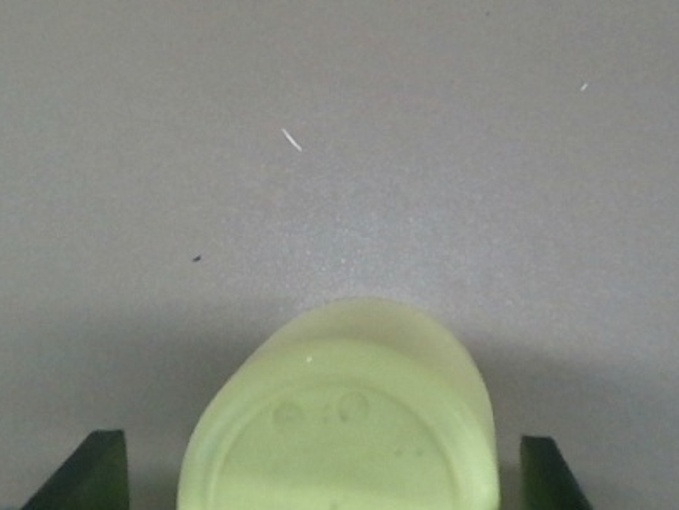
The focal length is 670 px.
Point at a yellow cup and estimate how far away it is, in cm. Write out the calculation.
Position in the image: (340, 491)
Opposite edges: (185, 460), (495, 460)
Size in pixels = 495 - 185 = 310 px
Physical size ~ 5.5 cm
Distance = focal length * physical size / size in pixels = 670 * 5.5 / 310 = 11.9 cm
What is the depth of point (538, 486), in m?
0.128
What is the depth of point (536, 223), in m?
0.202
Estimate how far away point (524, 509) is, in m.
0.140
